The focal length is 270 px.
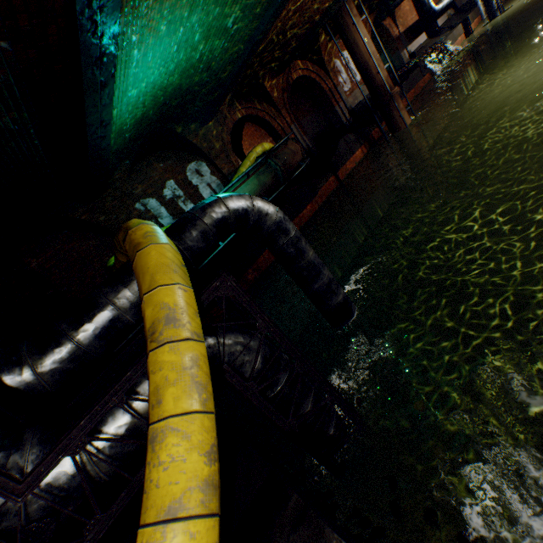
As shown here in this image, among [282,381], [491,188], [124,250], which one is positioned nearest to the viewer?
[282,381]

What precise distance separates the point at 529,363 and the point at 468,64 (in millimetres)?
26530

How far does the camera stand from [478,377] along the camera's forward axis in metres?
6.90

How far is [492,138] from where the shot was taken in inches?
610

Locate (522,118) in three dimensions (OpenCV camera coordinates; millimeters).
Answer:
(14097, -8611, 15266)

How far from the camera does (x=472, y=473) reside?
17.7 ft

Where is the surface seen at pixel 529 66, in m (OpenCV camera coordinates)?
(18.17, -14.41, 19.09)

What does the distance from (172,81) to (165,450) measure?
812cm

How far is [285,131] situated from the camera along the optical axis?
1426 centimetres

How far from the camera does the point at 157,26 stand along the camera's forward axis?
4.60 meters

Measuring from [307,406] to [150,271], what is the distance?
2.29m

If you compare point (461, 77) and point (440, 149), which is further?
point (461, 77)

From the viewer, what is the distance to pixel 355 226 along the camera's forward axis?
1374 cm

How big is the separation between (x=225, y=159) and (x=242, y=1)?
661 cm

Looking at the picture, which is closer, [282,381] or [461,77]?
[282,381]

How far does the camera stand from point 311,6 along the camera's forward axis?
361 inches

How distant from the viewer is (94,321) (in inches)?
116

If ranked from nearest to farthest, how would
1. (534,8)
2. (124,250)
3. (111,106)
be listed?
(124,250), (111,106), (534,8)

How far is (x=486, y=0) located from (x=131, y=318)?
32.1 m

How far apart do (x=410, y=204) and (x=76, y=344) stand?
15818mm

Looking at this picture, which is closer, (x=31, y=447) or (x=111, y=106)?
(x=31, y=447)

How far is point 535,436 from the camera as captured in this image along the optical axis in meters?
5.31

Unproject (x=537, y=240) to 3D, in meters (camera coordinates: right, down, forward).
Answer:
(8.58, -1.00, 8.76)
